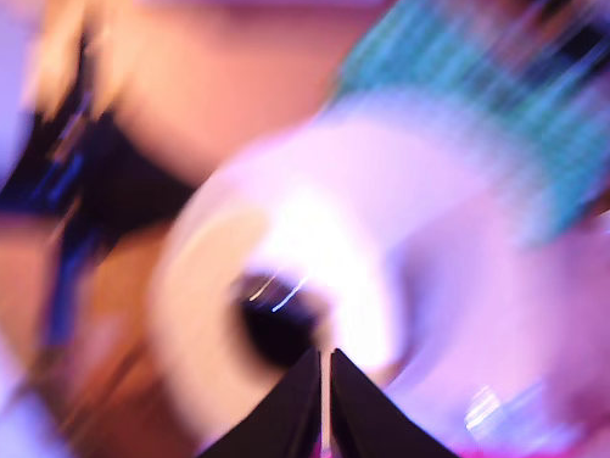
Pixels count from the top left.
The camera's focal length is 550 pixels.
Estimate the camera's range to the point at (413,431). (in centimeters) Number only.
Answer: 9.0
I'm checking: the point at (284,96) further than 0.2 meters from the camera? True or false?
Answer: True.
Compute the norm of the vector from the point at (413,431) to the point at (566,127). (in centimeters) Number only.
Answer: 41.7
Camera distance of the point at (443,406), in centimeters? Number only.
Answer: 41.5
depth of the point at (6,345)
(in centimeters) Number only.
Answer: 42.2
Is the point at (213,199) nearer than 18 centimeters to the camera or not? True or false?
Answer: False.
